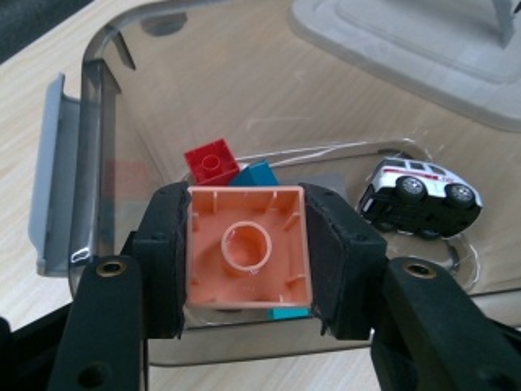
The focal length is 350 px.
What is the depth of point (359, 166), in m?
0.268
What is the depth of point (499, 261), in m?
0.232
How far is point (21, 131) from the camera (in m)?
0.313
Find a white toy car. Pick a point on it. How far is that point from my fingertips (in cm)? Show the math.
Where the fingertips would meet: at (243, 219), depth ≈ 11.4 cm
White toy car: at (420, 201), depth ≈ 21.1 cm
Forward = object depth − fingertip depth = 21.1 − 11.4 = 9.7 cm
Right of the fingertips ≈ 11.5 cm
Down from the fingertips ≈ -0.4 cm
Distance = √(forward² + right² + down²) = √(9.7² + 11.5² + (-0.4)²) = 15.0 cm
